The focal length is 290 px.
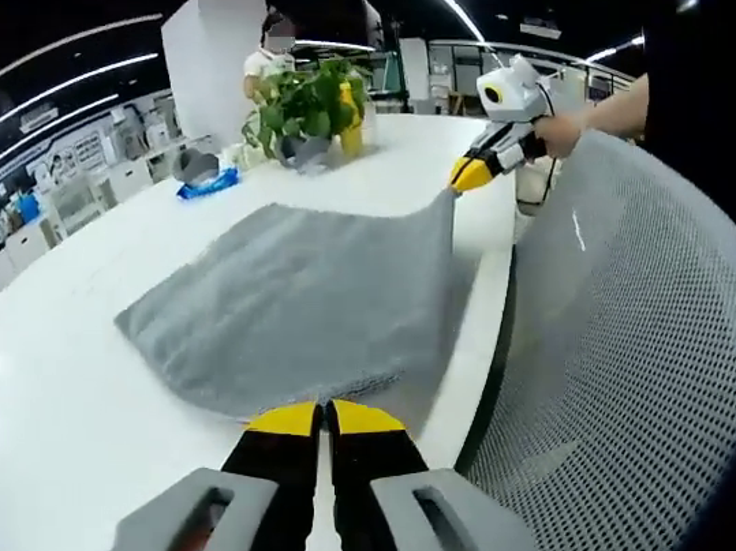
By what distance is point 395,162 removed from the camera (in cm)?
69.1

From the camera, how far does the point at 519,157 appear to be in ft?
0.926

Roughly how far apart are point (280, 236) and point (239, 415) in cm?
28.2

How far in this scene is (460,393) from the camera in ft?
0.678

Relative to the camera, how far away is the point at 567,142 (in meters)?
0.278

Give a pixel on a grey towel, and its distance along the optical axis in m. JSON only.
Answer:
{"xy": [299, 307], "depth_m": 0.290}

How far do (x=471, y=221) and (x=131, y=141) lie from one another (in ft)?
12.128

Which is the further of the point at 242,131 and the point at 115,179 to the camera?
the point at 115,179

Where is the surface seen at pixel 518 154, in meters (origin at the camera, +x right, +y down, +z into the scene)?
(0.177, -0.136, 0.280)

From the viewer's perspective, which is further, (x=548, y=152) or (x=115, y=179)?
(x=115, y=179)

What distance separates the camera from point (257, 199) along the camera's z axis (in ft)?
1.830

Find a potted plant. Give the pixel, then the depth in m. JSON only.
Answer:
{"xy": [306, 104], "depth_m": 0.644}

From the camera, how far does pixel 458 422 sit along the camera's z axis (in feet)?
0.612

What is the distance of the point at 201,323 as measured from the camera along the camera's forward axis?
272 mm

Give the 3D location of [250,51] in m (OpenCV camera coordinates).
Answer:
(-1.356, -2.789, 2.545)

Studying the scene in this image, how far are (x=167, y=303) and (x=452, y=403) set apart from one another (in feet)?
1.119

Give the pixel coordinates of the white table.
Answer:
(71, 403)

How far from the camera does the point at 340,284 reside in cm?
31.9

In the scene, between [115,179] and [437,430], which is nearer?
[437,430]

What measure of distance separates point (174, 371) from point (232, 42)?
3803 mm
